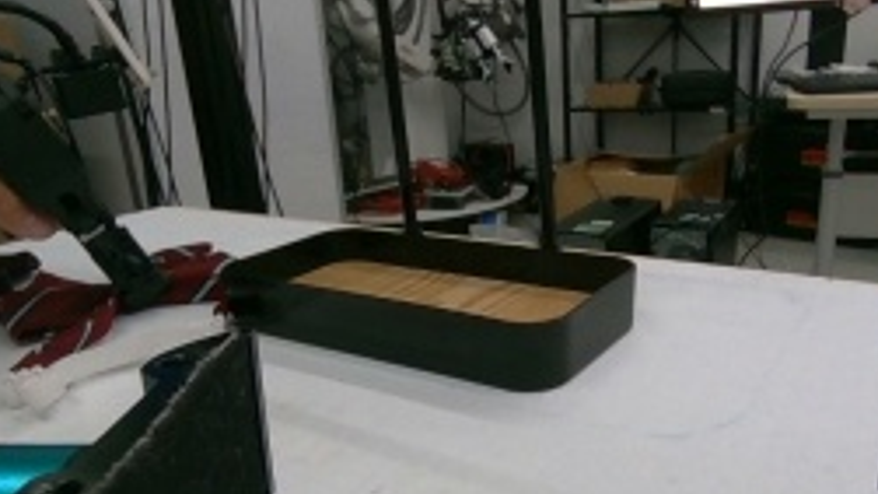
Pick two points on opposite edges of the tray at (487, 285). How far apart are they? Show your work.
True size ≈ 19.8 cm
Edges: (227, 285), (627, 330)
Size in the image = √((627 − 227)² + (330 − 285)²) = 403 px
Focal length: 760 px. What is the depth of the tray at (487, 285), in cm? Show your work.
Depth = focal length × true size / size in the image = 760 × 19.8 / 403 = 37.3 cm
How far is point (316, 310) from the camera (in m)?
0.354
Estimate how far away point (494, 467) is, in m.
0.255
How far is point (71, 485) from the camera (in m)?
0.065
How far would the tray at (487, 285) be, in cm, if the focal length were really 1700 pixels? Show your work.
Depth = focal length × true size / size in the image = 1700 × 19.8 / 403 = 83.5 cm
